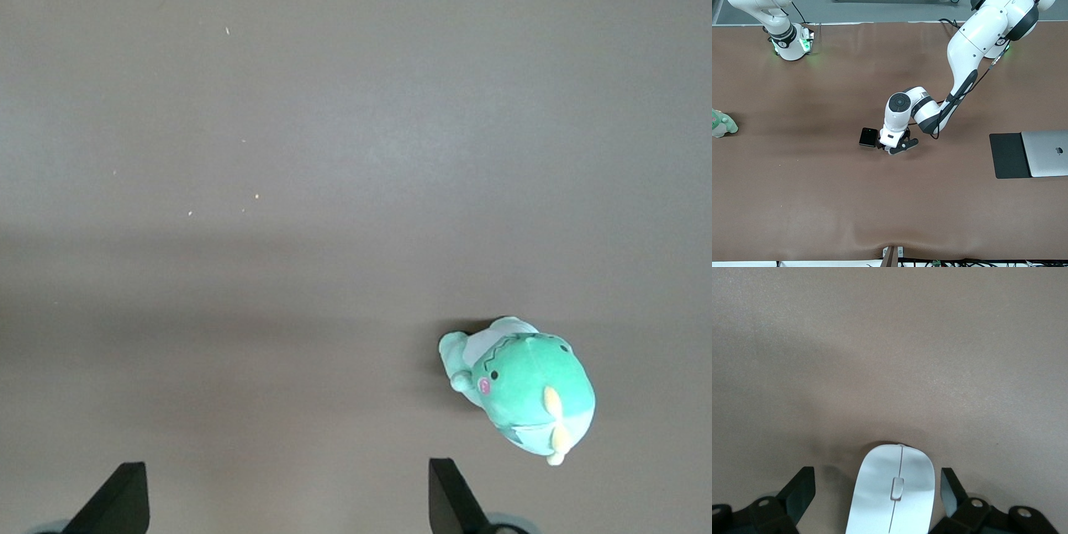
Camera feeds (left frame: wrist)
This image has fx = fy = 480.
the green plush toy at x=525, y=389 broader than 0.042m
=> yes
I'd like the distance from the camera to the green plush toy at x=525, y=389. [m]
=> 0.419m
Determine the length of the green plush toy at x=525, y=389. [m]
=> 0.149m
